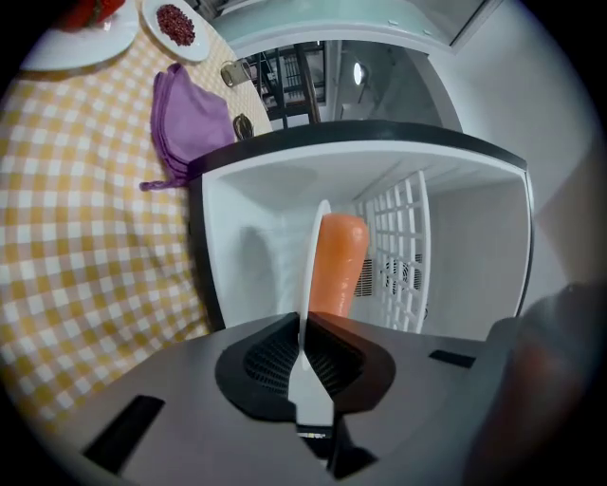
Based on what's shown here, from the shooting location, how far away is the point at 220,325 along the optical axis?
116 millimetres

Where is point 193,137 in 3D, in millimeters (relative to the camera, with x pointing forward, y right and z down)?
(107, -111, -109)

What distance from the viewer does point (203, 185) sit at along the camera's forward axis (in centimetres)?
10.3

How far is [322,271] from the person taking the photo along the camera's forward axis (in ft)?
0.35

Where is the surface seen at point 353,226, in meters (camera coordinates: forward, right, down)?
(0.103, 0.039, -0.012)

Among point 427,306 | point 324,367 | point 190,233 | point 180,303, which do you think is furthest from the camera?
point 427,306

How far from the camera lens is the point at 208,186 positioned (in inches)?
4.04

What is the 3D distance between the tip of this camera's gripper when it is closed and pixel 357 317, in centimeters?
21.7

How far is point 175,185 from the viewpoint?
3.97 inches

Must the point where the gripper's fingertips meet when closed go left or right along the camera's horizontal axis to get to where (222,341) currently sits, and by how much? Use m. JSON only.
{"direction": "left", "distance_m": 0.047}

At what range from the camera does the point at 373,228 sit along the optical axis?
0.787 feet

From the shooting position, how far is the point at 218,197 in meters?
0.11

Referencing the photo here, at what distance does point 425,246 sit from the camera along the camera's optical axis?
0.414ft

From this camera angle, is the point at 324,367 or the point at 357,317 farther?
the point at 357,317

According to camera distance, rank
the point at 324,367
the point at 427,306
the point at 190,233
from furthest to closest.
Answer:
the point at 427,306 > the point at 190,233 > the point at 324,367

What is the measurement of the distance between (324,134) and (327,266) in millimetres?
101

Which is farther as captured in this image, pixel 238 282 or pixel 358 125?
pixel 238 282

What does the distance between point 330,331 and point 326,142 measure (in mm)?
126

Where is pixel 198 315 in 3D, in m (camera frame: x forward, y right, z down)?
(0.111, -0.098, 0.070)

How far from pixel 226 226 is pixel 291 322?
9.7cm

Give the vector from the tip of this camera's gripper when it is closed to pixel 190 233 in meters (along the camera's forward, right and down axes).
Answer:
(0.007, -0.115, -0.062)

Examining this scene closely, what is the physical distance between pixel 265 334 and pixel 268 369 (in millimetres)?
21

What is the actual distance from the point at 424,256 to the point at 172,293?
0.25 meters

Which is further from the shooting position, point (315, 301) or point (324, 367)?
point (315, 301)

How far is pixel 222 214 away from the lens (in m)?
0.12

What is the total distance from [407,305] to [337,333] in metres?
0.17

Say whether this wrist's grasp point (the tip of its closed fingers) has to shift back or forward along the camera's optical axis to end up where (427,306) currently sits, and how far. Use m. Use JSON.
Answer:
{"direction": "forward", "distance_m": 0.130}
